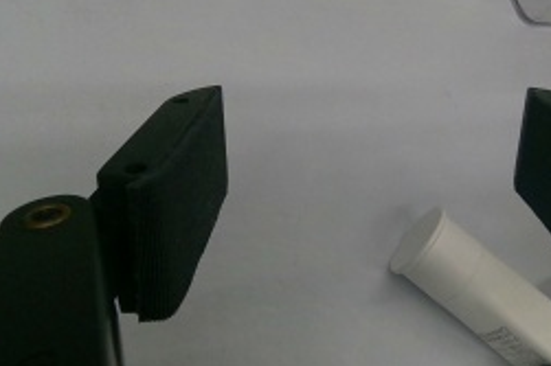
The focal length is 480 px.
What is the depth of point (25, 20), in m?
0.166
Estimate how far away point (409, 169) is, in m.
0.190
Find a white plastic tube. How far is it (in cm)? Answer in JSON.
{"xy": [516, 318], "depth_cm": 15.0}
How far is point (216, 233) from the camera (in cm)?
15.4
